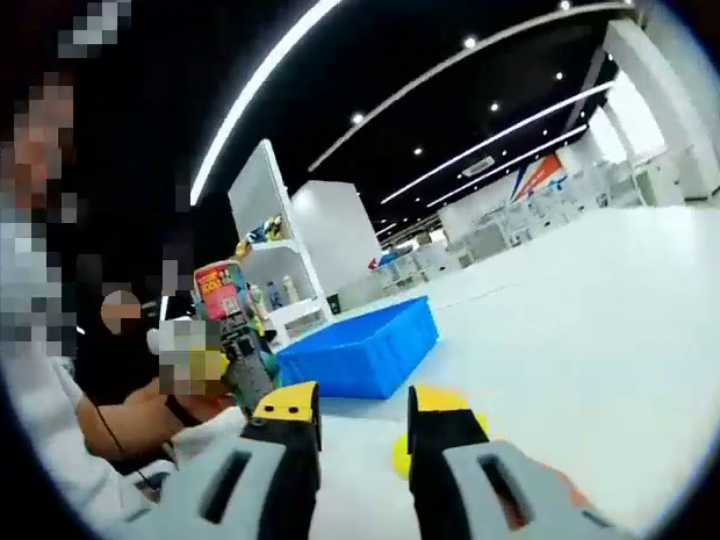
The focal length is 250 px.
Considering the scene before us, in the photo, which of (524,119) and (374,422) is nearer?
(374,422)

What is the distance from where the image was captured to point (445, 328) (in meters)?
0.40

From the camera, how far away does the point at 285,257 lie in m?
1.46

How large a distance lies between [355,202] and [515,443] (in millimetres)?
4073

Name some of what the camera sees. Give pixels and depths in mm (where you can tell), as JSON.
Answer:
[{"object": "blue box", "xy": [362, 351], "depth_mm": 240}, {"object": "white desk", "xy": [589, 337]}]

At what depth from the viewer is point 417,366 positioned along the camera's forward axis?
29.7 centimetres

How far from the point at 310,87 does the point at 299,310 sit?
2.28 m

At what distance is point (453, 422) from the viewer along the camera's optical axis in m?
0.07

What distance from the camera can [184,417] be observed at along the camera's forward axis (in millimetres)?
227

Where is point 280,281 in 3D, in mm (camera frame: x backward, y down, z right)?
(-1510, 74, -509)

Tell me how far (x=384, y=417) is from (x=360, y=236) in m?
3.53

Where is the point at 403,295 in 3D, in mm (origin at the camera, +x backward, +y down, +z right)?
(-1146, 121, 206)

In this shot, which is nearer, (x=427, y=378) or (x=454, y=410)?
(x=454, y=410)

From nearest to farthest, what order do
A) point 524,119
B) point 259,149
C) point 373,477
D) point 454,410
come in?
point 454,410, point 373,477, point 259,149, point 524,119

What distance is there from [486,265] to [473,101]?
12.183ft

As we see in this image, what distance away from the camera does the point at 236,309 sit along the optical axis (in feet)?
0.74

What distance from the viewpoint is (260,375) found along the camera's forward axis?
0.707 ft

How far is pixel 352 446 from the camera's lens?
0.568ft
